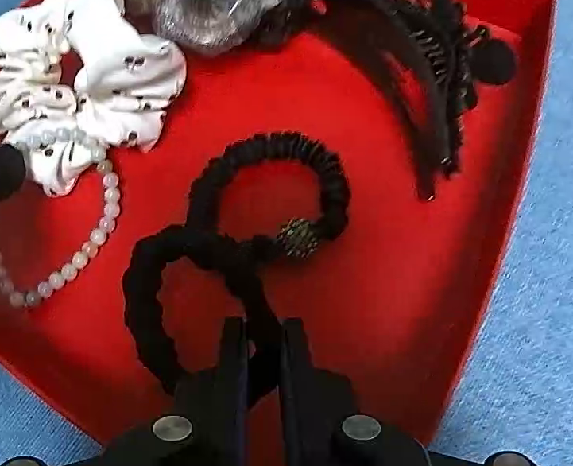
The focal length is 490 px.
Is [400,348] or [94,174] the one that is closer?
[400,348]

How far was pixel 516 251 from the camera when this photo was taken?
0.159 m

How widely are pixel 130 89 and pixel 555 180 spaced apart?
0.165 metres

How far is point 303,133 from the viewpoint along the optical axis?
18.5 centimetres

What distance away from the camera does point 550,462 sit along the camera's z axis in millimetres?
124

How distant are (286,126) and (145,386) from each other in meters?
0.109

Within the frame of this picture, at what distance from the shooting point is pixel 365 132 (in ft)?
0.602

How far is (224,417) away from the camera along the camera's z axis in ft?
0.280

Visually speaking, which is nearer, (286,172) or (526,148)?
(526,148)

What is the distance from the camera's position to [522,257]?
158 mm

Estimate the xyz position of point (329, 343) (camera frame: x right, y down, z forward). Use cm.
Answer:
(1.3, 3.4, 14.8)

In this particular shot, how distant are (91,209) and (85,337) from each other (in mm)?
51

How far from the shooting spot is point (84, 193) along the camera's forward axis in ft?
0.589

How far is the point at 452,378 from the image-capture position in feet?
0.366

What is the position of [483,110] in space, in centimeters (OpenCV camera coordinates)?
(8.2, -4.9, 18.5)

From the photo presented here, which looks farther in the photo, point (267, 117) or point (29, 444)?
point (267, 117)

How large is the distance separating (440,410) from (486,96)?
136 mm
